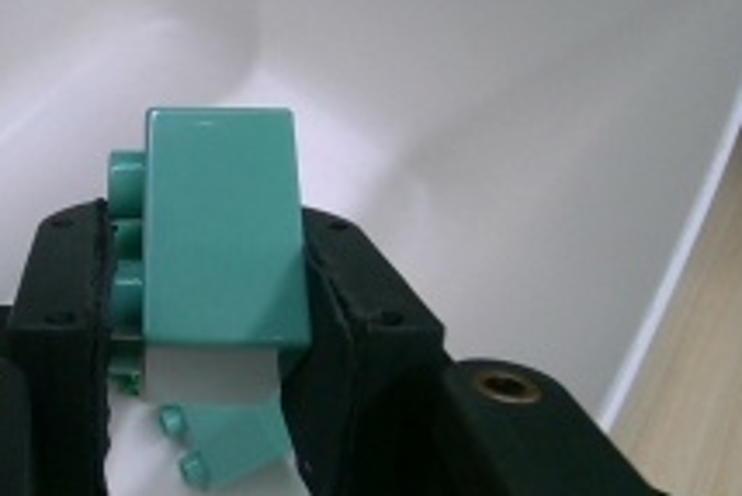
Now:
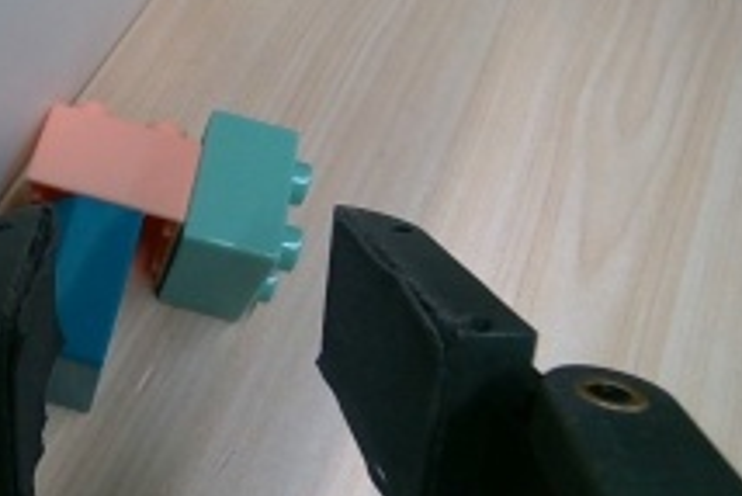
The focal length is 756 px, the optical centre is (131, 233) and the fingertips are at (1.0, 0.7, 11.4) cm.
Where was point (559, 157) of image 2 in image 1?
[726, 456]
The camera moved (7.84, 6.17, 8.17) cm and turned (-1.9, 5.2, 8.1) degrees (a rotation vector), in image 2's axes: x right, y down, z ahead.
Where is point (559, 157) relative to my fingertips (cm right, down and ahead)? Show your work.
Same point in image 1: (726, 456)
Lens distortion: small
Without the rotation = (726, 456) rotated by (1.9, -5.2, -8.1) degrees = (640, 341)
Parallax in y = 341 - 157 = 184 px
Pixels from centre = 341 - 233 = 108 px
Depth = (focal length · move down - pixels from centre · move ahead) / parallax = (756 · 6.17 - 108 · 8.17) / 184 = (4664.52 - 882.36) / 184 = 3782.16 / 184 = 20.6 cm
Right of the camera = (x - centre x) · depth / focal length = (559 - 131) · 20.6 / 756 = 11.7 cm
Down from the camera = (y - centre y) · depth / focal length = (157 - 233) · 20.6 / 756 = -2.1 cm
Offset = (right, down, depth) - fingertips = (11.7, -2.1, 20.6) - (1.0, 0.7, 11.4) = (10.7, -2.8, 9.2) cm
Is that point where the fingertips would close? no
